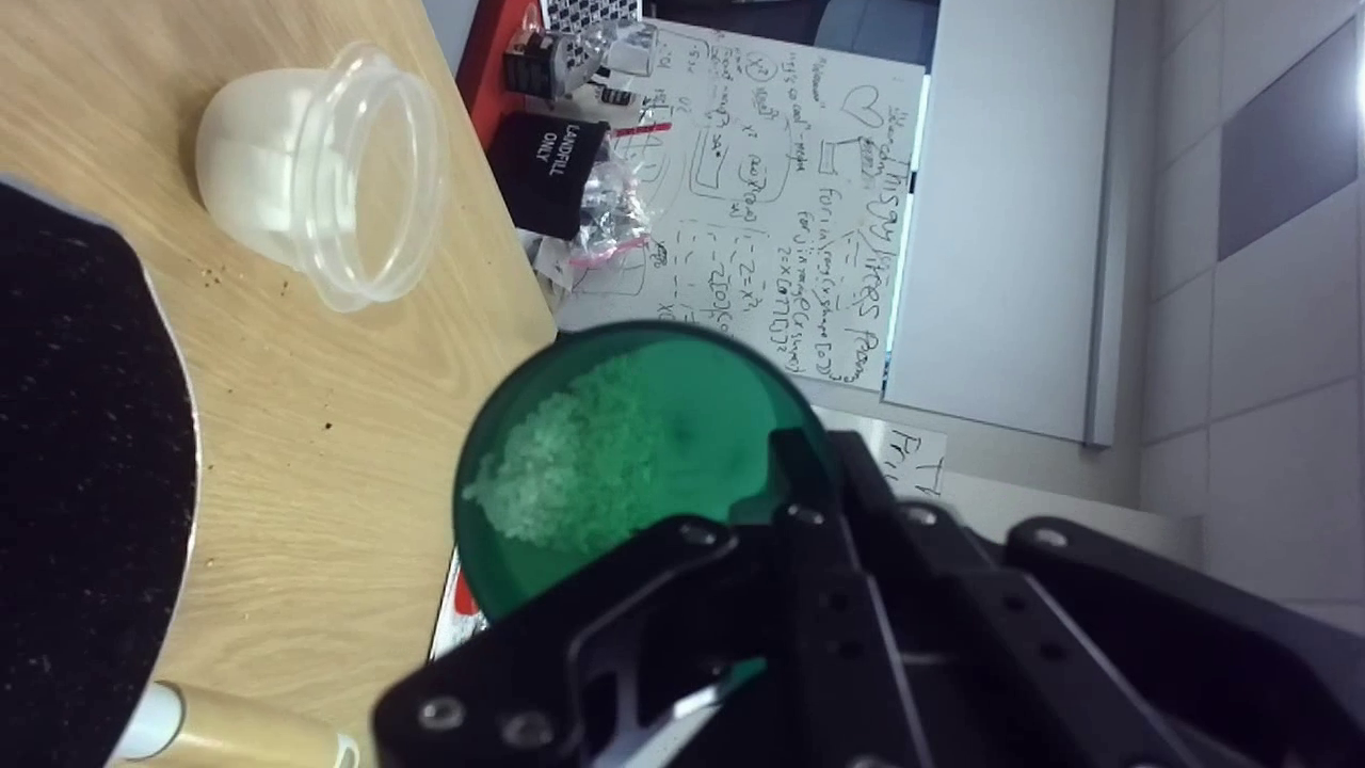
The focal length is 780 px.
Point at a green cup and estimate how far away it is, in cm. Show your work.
Pixel: (619, 433)
Endpoints: (454, 505), (791, 384)
Size in pixels = sqrt((791 - 454)^2 + (505 - 384)^2) = 358 px
Physical size ≈ 7.7 cm
Distance = focal length * physical size / size in pixels = 780 * 7.7 / 358 = 16.8 cm
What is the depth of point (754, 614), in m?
0.12
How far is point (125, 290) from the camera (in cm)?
17.1
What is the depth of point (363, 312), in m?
0.46
